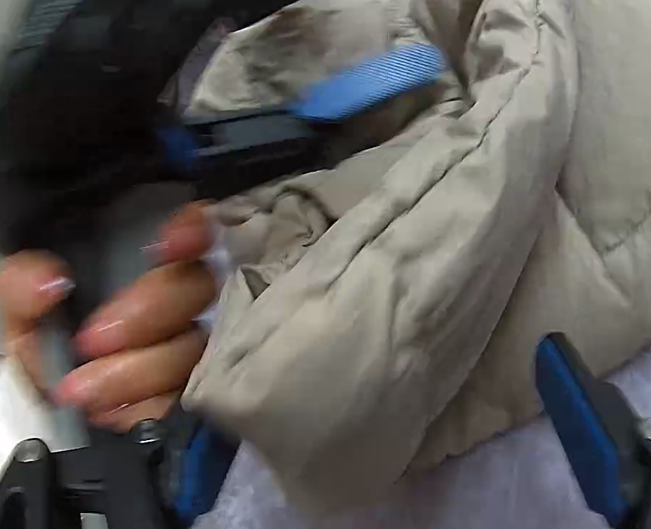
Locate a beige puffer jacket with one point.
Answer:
[555,167]

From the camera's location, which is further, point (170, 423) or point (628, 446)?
point (170, 423)

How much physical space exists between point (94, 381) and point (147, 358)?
15 millimetres

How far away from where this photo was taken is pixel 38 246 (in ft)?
0.324

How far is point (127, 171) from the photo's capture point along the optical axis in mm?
101

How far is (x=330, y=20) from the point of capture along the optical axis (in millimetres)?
156

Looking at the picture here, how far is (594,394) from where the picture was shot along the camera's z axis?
0.080 m

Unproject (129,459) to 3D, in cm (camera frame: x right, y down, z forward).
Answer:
(-3.9, 3.8, 7.5)

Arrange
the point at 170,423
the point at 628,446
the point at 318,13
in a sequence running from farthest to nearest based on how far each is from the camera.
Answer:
1. the point at 318,13
2. the point at 170,423
3. the point at 628,446

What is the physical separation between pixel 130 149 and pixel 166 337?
46 millimetres

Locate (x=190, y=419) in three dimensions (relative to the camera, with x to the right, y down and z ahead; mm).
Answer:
(-30, 33, 89)

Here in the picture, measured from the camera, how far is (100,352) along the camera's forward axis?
0.096 m

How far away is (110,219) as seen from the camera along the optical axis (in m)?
0.104

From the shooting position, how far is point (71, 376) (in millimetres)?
95

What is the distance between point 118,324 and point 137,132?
0.046 metres

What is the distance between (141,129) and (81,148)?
0.016 metres

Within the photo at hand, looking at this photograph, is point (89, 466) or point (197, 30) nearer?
point (89, 466)

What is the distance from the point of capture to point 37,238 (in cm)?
9.8
